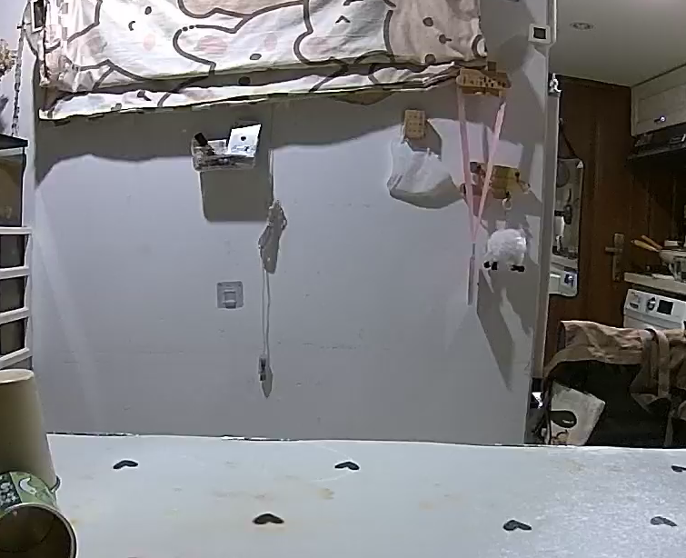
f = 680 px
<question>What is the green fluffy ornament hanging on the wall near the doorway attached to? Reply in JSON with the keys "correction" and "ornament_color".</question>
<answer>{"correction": "The fluffy ornament hanging near the doorway is white, not green.", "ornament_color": "white"}</answer>
<question>Quick one: depth of the spot at pixel (120, 144) (feet)?</question>
<answer>4.7 feet.</answer>
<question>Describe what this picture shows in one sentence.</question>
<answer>A white tabletop with dark heart-like marks and paper cups at its left edge stands before a pale wall with a patterned fabric shade, a coiled cord and small hanging items, with a kitchen area visible through an opening on the right.</answer>
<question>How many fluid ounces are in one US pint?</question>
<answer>One US pint is 16 US fluid ounces.</answer>
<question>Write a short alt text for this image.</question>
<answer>A pale tabletop in front of a wall with a cartoon-print shade and hanging odds and ends.</answer>
